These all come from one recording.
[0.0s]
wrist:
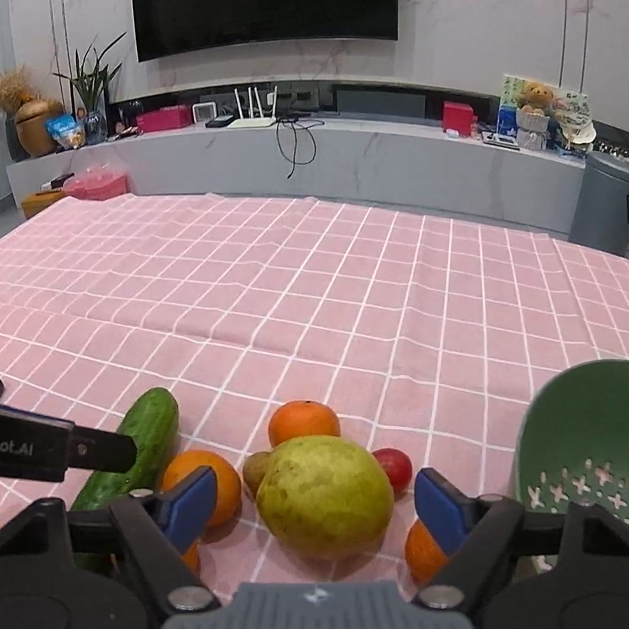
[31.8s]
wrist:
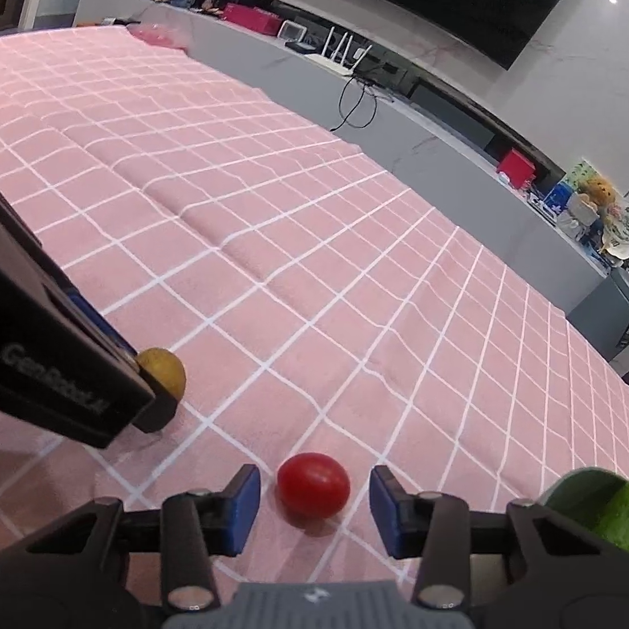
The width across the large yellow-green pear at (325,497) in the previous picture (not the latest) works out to 6 cm.
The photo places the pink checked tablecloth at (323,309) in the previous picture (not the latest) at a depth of 39 cm.
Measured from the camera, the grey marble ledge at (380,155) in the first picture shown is 150 cm away.
